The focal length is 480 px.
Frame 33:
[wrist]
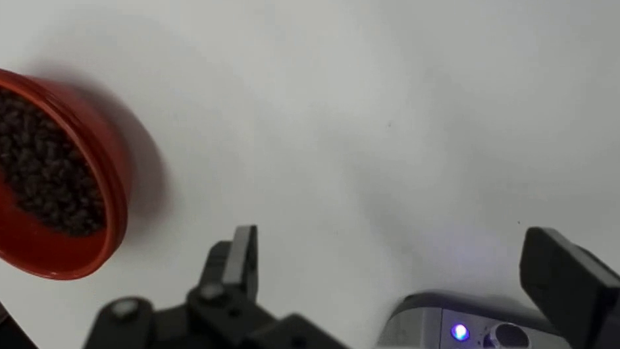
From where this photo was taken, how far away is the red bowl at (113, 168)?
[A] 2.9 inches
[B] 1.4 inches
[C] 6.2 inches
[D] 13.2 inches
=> D
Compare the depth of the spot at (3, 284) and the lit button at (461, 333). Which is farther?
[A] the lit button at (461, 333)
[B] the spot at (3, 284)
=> B
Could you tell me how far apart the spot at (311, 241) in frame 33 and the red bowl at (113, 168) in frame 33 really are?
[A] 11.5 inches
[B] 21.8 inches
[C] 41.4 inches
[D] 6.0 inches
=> D
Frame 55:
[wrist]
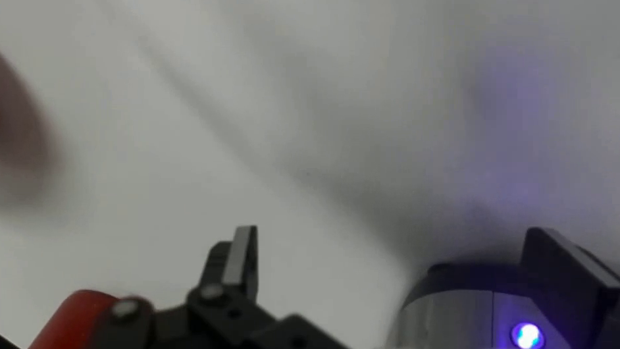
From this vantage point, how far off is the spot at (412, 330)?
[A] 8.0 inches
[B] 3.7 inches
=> A
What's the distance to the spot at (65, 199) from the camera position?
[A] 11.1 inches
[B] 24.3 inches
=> A
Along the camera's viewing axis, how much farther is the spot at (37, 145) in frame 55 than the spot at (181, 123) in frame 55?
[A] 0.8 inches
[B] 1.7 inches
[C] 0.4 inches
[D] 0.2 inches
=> B
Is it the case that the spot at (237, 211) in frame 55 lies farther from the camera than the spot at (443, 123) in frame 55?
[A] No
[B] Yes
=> B
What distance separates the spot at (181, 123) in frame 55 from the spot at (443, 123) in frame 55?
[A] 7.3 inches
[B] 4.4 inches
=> B
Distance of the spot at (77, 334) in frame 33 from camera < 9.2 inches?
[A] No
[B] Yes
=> A
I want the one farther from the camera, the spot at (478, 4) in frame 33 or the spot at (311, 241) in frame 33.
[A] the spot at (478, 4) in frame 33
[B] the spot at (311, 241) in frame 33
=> B
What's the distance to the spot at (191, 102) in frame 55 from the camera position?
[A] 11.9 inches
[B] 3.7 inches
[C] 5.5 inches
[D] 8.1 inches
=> D
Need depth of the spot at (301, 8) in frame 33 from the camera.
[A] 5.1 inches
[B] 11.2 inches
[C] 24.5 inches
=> B
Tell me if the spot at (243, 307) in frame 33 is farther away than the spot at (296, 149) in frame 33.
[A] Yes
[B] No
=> B
